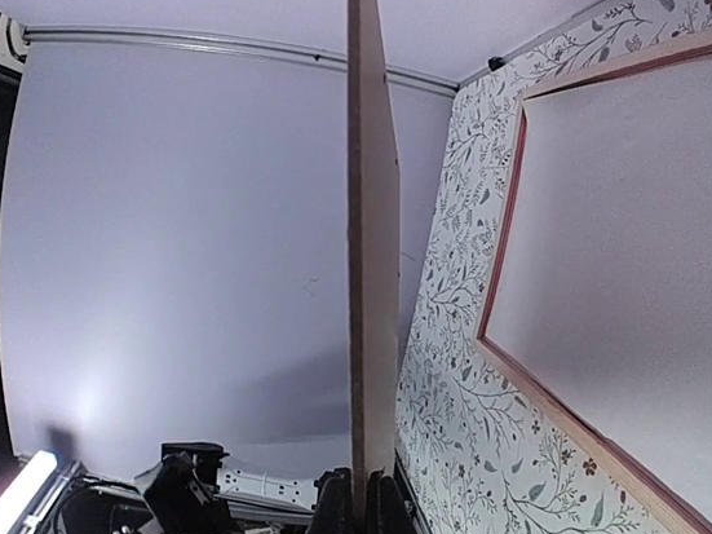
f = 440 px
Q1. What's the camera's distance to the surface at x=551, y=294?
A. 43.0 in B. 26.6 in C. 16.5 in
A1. C

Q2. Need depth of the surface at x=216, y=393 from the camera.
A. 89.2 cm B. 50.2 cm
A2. A

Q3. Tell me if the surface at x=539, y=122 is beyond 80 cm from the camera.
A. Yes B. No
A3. B

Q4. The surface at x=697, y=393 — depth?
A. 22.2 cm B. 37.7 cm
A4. A

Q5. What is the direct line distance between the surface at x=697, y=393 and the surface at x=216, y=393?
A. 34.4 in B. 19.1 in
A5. A

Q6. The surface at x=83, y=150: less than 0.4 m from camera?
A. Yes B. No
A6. B

